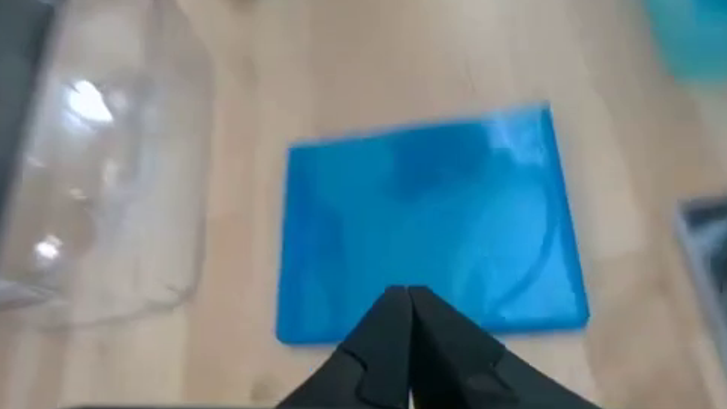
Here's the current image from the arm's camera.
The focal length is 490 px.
- Between the surface at (56, 263) and the surface at (506, 216), how far is it in cm? Reply in plain English.
- Roughly 32.4cm.
- Between the surface at (331, 133) and the surface at (89, 301), how far is it in cm? Reply in plain English.
- Roughly 20.7cm.
- Between the surface at (195, 402) and the surface at (211, 347), how far is it in cm? Reply in plain English.
- Roughly 3.3cm.
- Which one is deeper in the image, the surface at (195, 402) or the surface at (552, 400)? Reply in plain English.
- The surface at (195, 402) is deeper.
- Need the closer of the surface at (56, 263) and the surface at (506, 216) to the camera. Reply in plain English.
- Should be the surface at (506, 216).
- I want to know how far the surface at (331, 133) is from the camera. Use cm. Reply in plain English.
- Close to 34.4cm.
- What's the camera's distance to the surface at (211, 347) in cm? Reply in plain English.
- Looks like 29.7cm.
